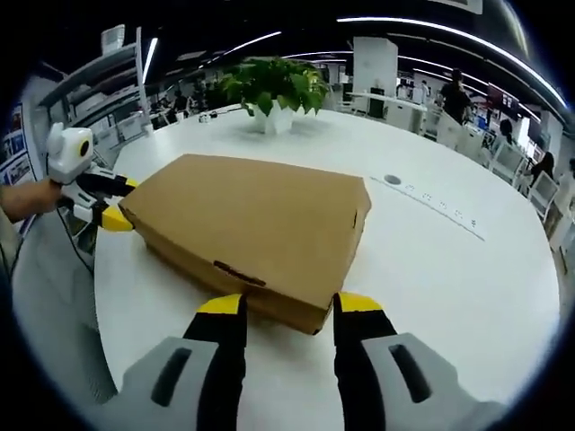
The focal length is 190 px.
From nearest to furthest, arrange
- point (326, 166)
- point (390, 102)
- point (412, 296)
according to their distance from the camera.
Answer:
point (412, 296)
point (326, 166)
point (390, 102)

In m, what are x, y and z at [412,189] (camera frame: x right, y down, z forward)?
(0.266, -0.050, 0.340)

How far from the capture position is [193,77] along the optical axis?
4.538m

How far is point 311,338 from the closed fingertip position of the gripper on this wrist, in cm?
7.3

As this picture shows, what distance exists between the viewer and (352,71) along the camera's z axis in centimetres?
430.6

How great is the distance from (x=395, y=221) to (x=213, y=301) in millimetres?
281

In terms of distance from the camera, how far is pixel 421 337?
13.1 centimetres

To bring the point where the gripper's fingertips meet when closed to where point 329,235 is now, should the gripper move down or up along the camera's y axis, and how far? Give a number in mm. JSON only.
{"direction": "up", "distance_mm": 39}

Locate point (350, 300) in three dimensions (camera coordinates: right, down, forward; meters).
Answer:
(0.035, 0.049, 0.093)

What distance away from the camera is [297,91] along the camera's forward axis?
0.491 meters

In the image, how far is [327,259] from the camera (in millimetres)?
117

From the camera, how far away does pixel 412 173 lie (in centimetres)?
39.1

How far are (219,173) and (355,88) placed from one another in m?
5.755

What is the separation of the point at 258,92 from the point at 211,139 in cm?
27.9

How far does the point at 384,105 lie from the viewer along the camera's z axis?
12.301 ft

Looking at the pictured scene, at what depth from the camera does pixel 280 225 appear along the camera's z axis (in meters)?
0.143

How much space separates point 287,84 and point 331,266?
0.569m

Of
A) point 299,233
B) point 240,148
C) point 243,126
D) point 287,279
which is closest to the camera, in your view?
point 287,279

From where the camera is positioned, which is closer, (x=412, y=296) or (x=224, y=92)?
(x=412, y=296)

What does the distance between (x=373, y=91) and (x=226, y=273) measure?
5.467m

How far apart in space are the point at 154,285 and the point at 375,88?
549.7 cm

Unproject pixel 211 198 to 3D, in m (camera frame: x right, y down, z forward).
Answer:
(-0.075, -0.013, 0.174)

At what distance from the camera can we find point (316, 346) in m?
0.147

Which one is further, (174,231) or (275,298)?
(174,231)

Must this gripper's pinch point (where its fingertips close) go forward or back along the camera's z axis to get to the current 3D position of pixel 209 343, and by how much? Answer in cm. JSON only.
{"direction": "back", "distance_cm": 7.0}

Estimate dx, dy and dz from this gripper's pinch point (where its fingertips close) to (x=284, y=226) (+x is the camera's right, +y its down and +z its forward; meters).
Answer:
(-0.014, -0.045, 0.014)

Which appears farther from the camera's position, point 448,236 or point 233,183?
point 448,236
